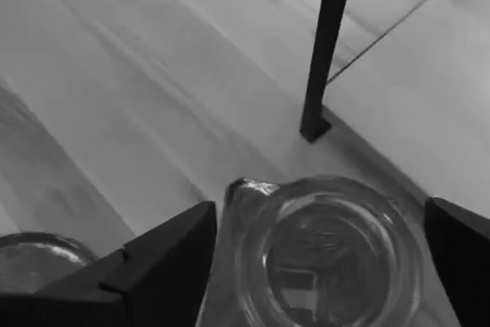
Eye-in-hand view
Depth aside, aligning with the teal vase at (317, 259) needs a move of 0.3 cm left and 0.4 cm down.
